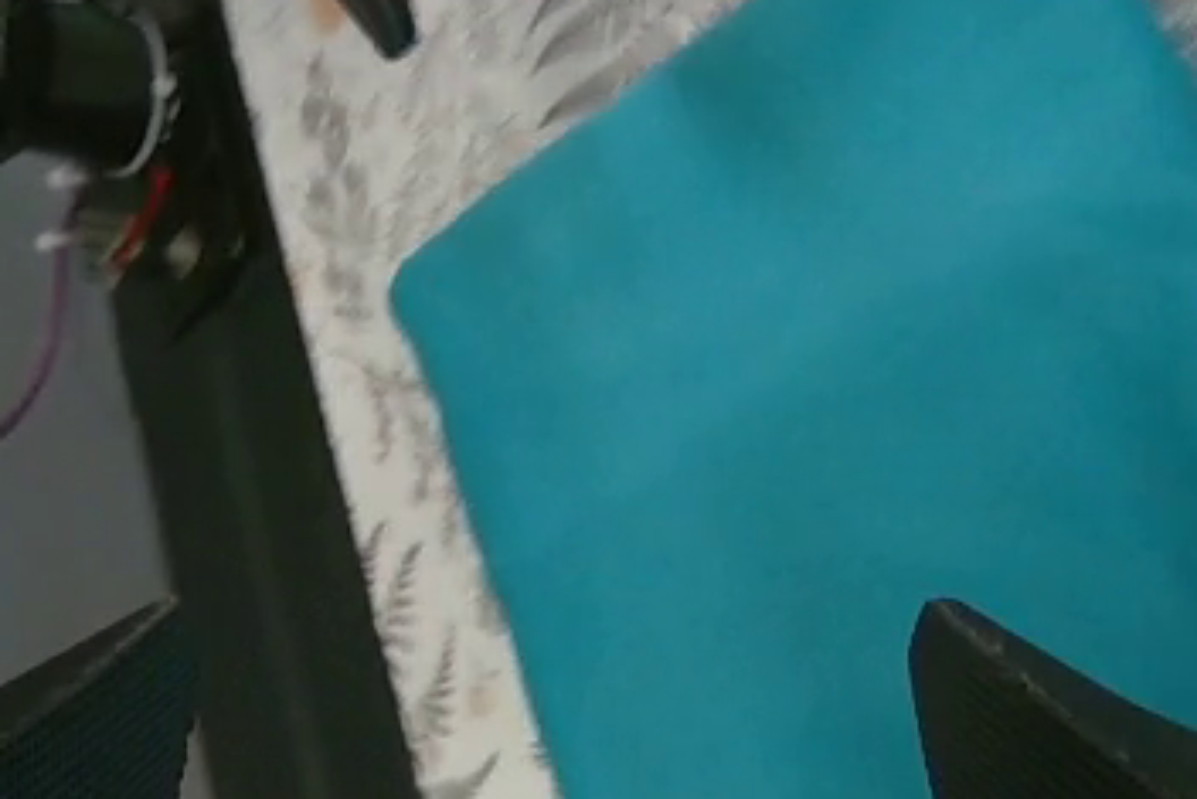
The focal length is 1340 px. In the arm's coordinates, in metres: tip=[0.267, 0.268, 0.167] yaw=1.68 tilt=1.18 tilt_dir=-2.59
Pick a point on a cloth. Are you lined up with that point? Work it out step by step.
Cloth: at (916, 300)
Spot straight below the gripper: (1108, 621)
Gap right in the image: about -0.037 m
Gap up in the image: about 0.065 m
Image right, in the arm's axes = (cos(yaw), sin(yaw)) = (cos(1.68), sin(1.68)) = (-0.109, 0.994)
Image up, in the arm's axes = (-sin(yaw), cos(yaw)) = (-0.994, -0.109)
Move = gap right * image right + gap up * image up = -0.037 * (-0.109, 0.994) + 0.065 * (-0.994, -0.109) = (-0.061, -0.044) m
Goal = tip + move = (0.267, 0.268) + (-0.061, -0.044) = (0.206, 0.224) m
Length of the move = sqrt((-0.061)^2 + (-0.044)^2) = 0.075 m
Lined up (within 0.02 m)? 0.075 >= 0.02, so no
